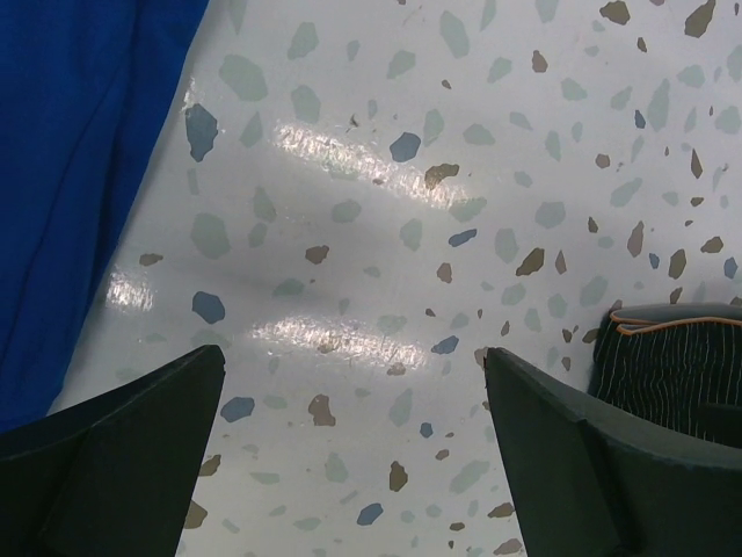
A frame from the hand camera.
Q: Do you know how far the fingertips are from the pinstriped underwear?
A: 22.5 centimeters
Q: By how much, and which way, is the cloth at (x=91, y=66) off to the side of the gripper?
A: 8.4 centimeters left
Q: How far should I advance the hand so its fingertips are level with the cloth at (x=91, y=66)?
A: 6.8 centimeters
